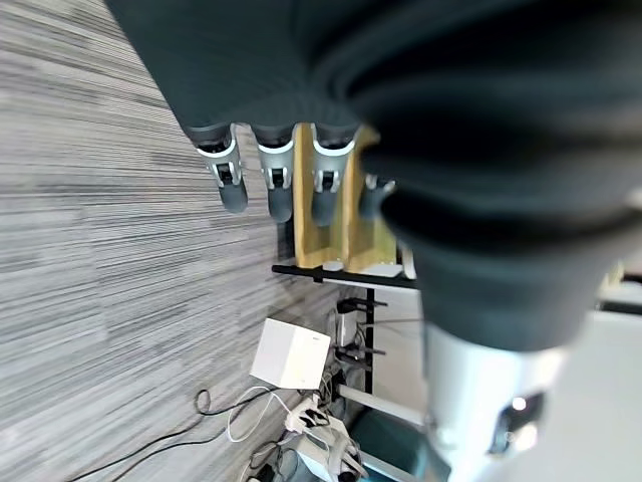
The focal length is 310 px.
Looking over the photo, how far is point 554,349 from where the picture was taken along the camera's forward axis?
0.068 metres

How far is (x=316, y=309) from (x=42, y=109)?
3.579ft

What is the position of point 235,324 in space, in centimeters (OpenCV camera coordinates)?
(-29.4, 19.8, 97.0)

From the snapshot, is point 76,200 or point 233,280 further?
point 233,280

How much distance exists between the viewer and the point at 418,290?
0.080 metres

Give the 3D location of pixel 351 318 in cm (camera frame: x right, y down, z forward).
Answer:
(11.8, 30.7, 165.9)

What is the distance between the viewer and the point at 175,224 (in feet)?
2.483

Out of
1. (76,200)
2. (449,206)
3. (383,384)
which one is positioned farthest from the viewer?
(383,384)

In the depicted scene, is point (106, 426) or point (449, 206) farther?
point (106, 426)

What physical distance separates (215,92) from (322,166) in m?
0.062

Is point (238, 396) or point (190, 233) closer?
point (190, 233)

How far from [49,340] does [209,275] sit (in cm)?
36.3

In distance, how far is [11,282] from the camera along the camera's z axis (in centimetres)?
50.8

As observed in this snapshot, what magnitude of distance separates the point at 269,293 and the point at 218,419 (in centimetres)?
41.3

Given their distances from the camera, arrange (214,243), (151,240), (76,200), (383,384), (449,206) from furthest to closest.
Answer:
(383,384) → (214,243) → (151,240) → (76,200) → (449,206)

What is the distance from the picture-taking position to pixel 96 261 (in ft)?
2.028

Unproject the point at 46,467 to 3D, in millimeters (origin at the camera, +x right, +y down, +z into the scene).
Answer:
(-535, 388, 574)

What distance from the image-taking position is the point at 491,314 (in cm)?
6.4

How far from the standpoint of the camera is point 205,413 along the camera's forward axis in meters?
0.900

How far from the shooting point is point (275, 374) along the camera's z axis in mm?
1008

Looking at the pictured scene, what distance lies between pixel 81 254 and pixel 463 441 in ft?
2.372

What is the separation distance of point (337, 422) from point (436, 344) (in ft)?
5.014

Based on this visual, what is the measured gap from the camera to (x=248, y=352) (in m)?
1.035
